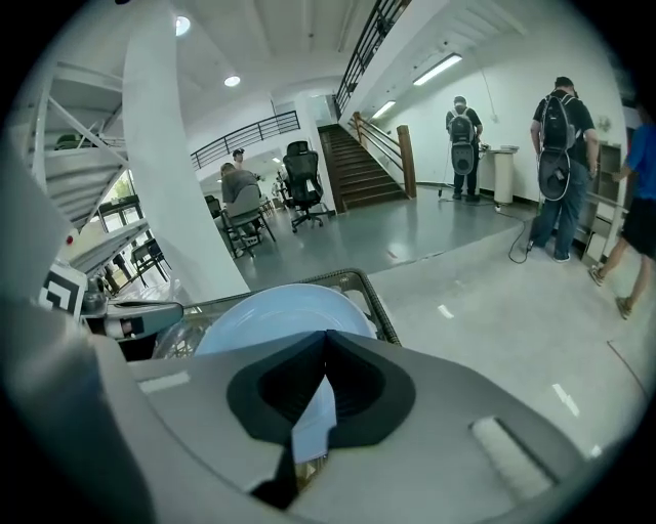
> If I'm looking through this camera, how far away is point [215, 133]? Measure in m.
4.19 m
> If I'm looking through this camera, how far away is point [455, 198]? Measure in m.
1.99 m
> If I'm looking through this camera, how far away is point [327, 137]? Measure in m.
2.00 m
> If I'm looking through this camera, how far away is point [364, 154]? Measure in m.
3.43 m
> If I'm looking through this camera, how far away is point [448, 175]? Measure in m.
2.65 m
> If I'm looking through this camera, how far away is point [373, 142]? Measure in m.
3.12 m
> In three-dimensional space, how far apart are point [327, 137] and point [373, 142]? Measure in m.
1.80 m
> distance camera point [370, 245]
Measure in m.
1.34 m
